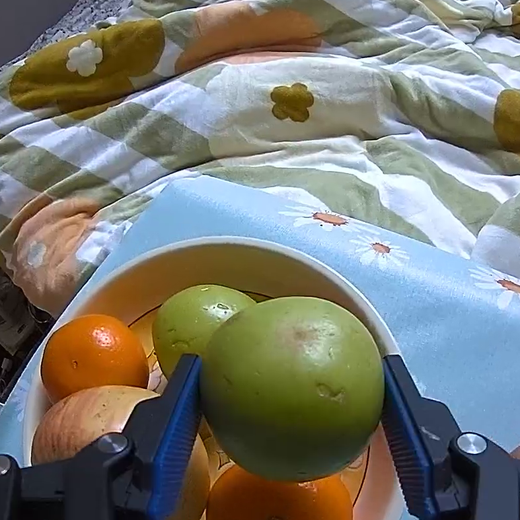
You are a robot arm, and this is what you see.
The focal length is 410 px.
Query: Ignore everything else; how wide is the green fruit seen at 292,387? (Unit: centimetres) Roughly is fine. Leave out the unit.
Result: 5
